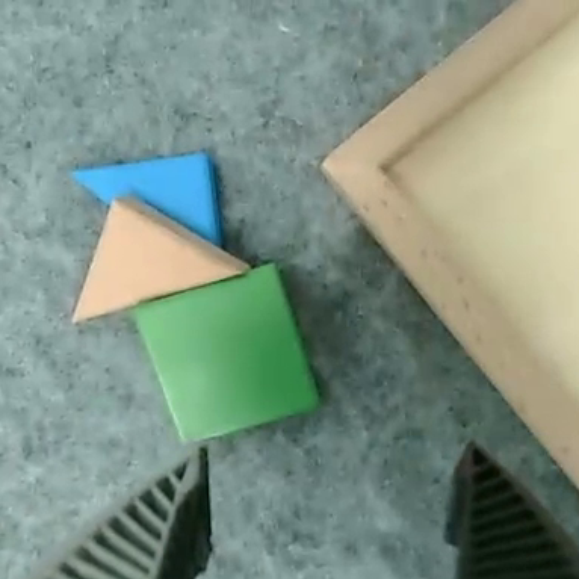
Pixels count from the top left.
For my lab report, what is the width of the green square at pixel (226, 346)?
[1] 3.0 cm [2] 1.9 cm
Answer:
[1]
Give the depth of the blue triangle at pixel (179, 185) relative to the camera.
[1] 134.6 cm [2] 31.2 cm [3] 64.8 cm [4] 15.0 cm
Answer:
[4]
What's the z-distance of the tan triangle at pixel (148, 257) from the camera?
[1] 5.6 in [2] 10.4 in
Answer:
[1]
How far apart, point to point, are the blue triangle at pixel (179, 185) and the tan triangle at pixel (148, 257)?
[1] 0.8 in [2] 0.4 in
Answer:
[1]
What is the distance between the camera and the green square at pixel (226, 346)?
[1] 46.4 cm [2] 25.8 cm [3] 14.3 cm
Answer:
[3]
